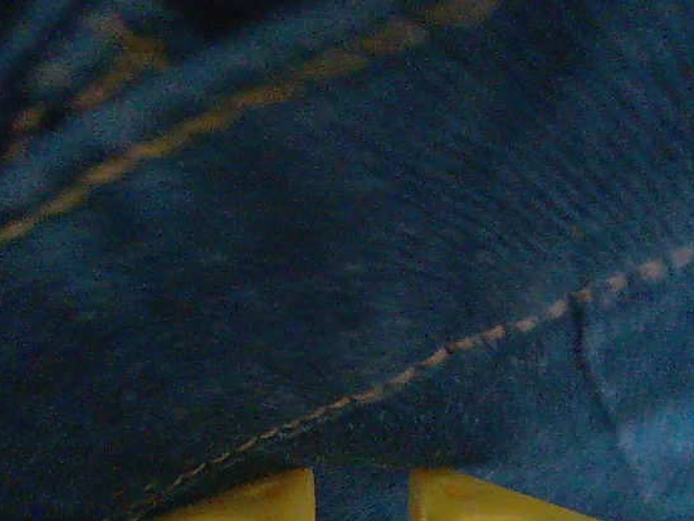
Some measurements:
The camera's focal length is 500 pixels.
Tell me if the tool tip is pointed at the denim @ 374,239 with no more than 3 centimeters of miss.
No.
